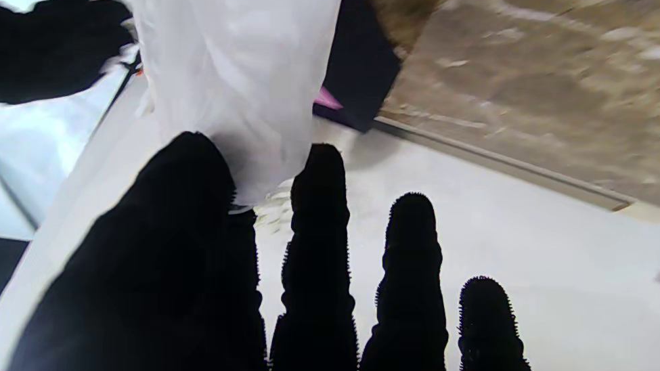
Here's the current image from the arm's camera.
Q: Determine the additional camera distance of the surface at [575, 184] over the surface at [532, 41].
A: 21.4 centimetres.
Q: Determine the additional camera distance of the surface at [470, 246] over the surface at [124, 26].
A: 32.7 centimetres.
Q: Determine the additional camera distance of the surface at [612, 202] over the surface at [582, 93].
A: 19.9 centimetres.
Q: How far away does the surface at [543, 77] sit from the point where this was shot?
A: 28.0 centimetres.
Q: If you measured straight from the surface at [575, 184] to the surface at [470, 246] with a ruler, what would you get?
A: 14.8 centimetres.
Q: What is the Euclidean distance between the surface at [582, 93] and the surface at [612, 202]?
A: 27.1 centimetres.
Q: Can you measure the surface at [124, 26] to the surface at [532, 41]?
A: 25.3 centimetres.
